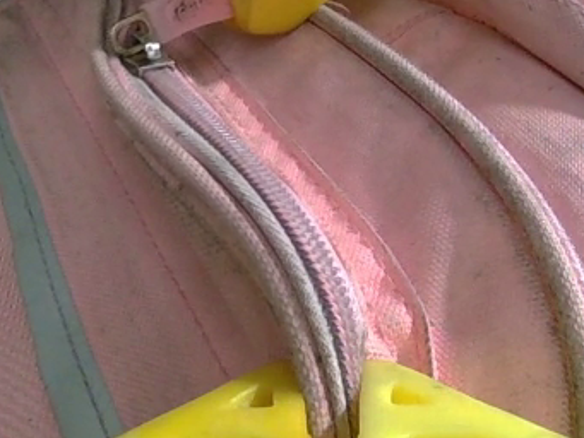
The scene depth at the surface at [170, 122] is 13 centimetres.
The scene depth at the surface at [423, 384] is 8 centimetres.
The scene depth at the surface at [103, 242] is 14 centimetres.
The scene depth at the surface at [105, 7] is 17 centimetres.
The scene depth at the surface at [21, 378] is 13 centimetres.
The scene depth at the surface at [77, 101] is 16 centimetres.
By my estimate, the surface at [387, 204] is 12 centimetres from the camera.
